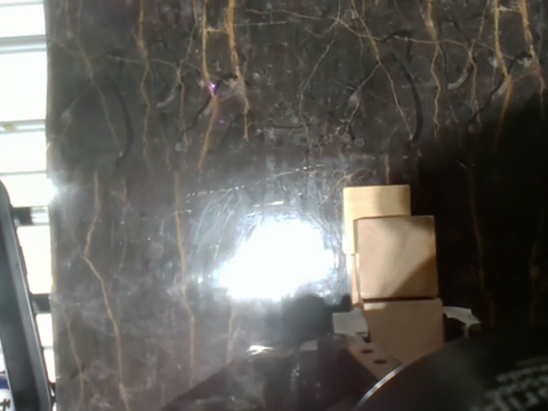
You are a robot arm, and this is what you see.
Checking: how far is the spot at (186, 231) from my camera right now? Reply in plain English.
The distance between the lens and the spot at (186, 231) is 26.3 cm.
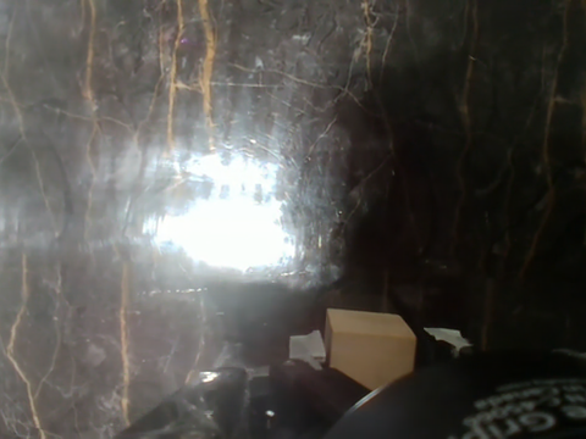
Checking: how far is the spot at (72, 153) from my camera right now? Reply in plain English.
The distance between the lens and the spot at (72, 153) is 21.8 cm.
